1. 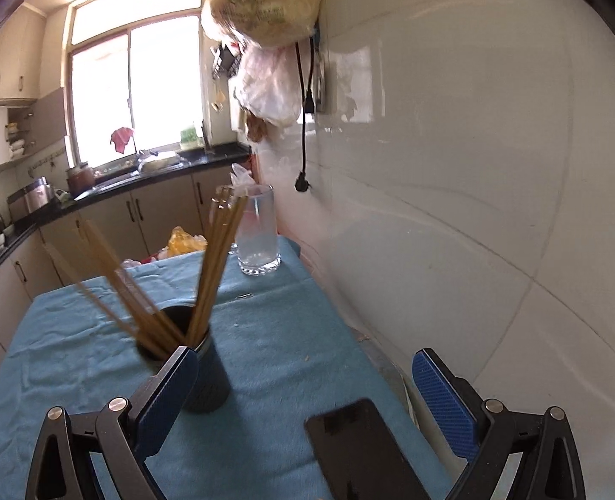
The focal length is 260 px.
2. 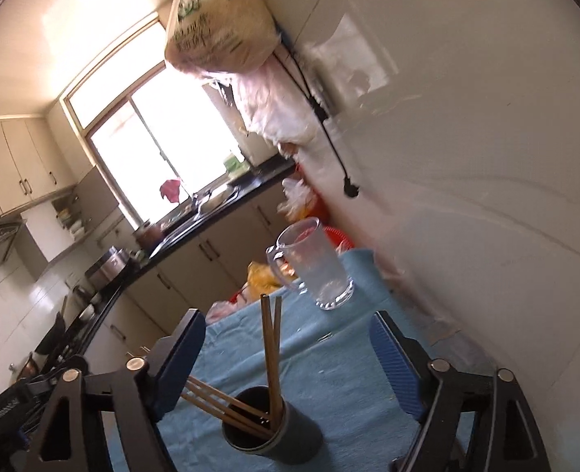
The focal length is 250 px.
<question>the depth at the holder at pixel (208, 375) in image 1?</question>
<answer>Roughly 217 millimetres from the viewpoint.</answer>
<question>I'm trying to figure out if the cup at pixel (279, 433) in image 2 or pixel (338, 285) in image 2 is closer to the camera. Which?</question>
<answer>The nearer one is the cup at pixel (279, 433) in image 2.</answer>
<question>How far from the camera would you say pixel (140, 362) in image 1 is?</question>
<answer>Maybe 281 millimetres.</answer>
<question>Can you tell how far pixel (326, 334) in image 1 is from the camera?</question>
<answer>339 millimetres, roughly.</answer>
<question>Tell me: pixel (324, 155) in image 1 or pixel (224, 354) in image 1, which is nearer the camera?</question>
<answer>Pixel (224, 354) in image 1 is the nearer one.</answer>
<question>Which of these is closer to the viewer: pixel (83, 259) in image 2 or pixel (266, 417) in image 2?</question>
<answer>Pixel (266, 417) in image 2 is nearer.</answer>
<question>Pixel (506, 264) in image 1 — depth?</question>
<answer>I'd say 213 millimetres.</answer>
